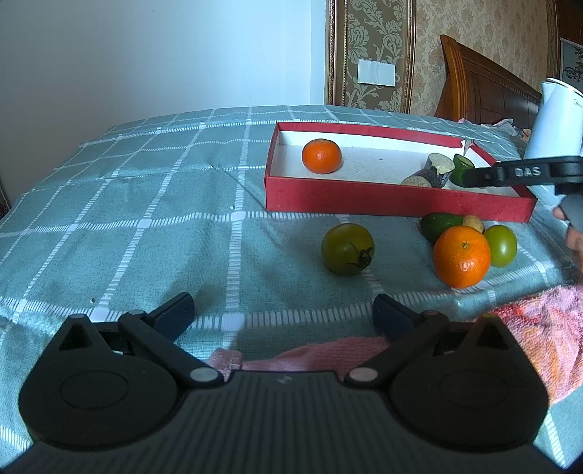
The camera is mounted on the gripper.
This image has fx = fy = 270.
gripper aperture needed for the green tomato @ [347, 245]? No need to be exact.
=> 34 mm
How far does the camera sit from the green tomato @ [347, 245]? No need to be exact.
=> 164 mm
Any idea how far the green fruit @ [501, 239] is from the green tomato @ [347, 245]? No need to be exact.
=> 134 mm
